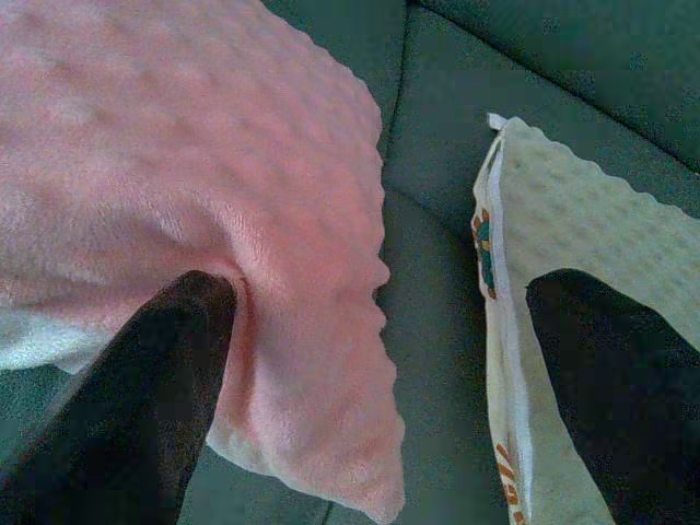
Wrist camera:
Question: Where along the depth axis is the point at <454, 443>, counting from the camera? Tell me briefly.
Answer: Close to 0.212 m.

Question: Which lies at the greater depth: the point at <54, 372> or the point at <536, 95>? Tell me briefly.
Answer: The point at <536, 95> lies farther out.

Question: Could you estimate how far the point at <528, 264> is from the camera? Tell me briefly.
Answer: Maybe 0.234 m.

